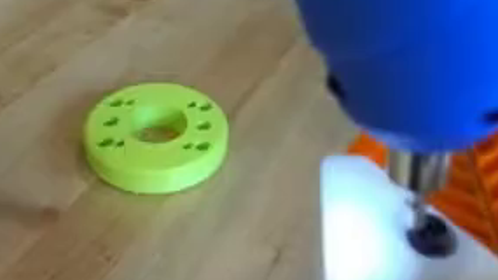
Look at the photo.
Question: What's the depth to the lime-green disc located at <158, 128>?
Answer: ~0.418 metres

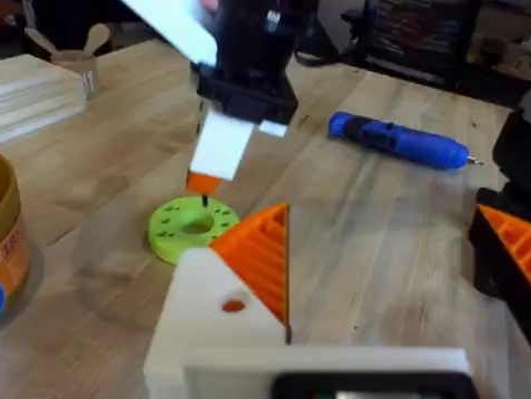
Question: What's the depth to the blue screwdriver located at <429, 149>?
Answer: ~0.580 metres

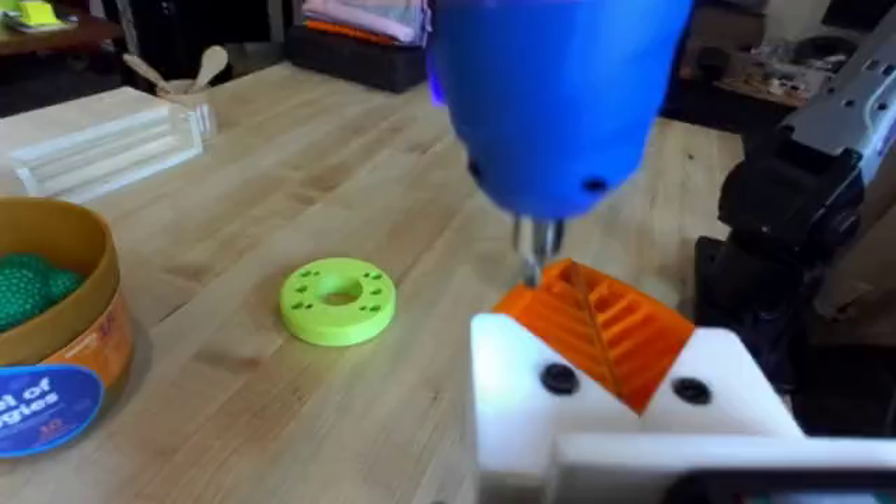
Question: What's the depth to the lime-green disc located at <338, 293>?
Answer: ~0.419 metres

